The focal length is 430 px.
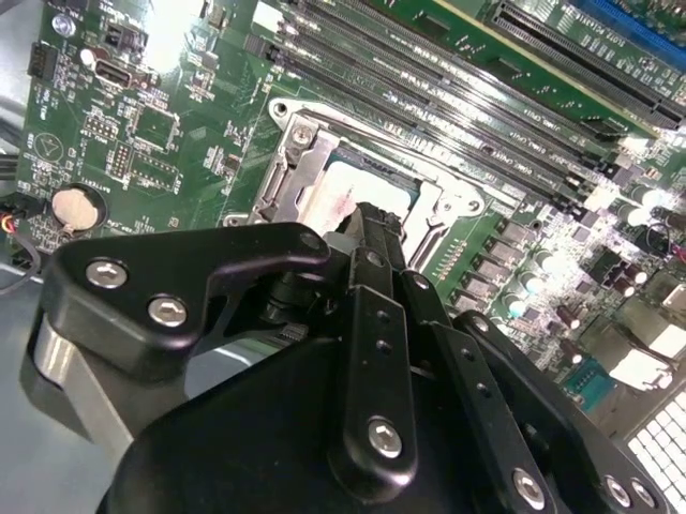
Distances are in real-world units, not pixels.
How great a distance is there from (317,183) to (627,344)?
159 mm

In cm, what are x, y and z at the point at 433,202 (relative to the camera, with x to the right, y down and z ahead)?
(4.0, -2.3, 18.5)

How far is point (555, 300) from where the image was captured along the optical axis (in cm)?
21.2

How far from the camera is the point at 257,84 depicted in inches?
6.74

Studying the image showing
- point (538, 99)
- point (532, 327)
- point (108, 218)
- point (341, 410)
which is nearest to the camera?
point (341, 410)

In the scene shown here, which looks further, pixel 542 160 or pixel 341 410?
pixel 542 160

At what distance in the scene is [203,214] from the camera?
19.4 cm

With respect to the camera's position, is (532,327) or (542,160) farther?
(532,327)

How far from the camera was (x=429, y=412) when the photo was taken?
8.1 cm

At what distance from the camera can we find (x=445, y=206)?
18.7 centimetres

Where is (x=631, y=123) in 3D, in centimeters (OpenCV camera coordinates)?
(10.1, -4.5, 14.5)

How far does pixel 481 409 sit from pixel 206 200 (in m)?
0.15

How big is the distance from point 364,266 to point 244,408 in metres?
0.06

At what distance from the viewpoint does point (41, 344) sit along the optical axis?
7.1 centimetres

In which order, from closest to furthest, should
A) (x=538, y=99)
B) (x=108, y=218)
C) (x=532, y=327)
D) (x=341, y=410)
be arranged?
(x=341, y=410) → (x=538, y=99) → (x=108, y=218) → (x=532, y=327)

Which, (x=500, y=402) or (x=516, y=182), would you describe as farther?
(x=516, y=182)

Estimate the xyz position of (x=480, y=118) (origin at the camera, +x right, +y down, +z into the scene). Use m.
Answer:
(0.057, -0.056, 0.174)

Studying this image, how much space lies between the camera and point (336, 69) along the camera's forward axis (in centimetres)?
16.7

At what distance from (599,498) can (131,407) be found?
0.08 m

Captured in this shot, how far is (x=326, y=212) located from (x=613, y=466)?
133 millimetres

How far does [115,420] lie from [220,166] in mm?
139

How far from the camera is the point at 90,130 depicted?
179 mm

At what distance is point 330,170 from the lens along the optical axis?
6.99 inches
